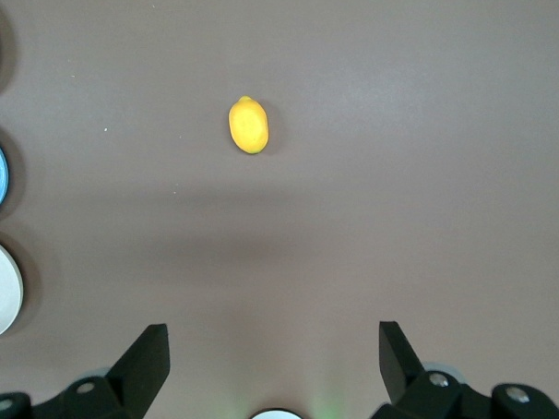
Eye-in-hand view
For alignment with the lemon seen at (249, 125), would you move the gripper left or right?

Left, that's it.

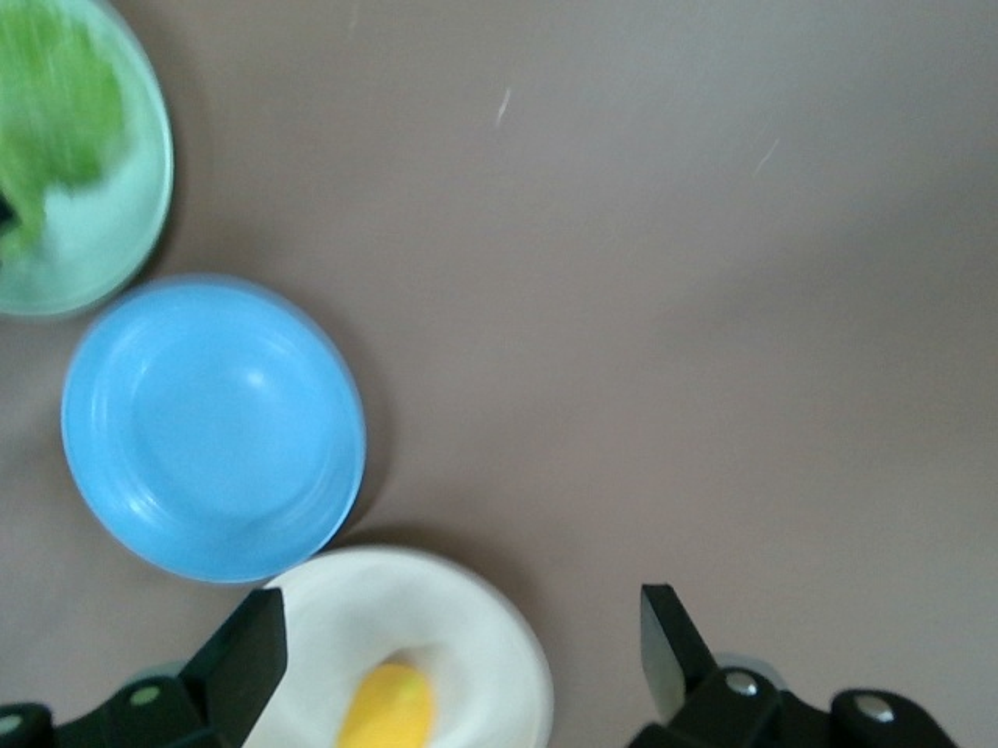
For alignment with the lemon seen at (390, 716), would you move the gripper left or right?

Left, that's it.

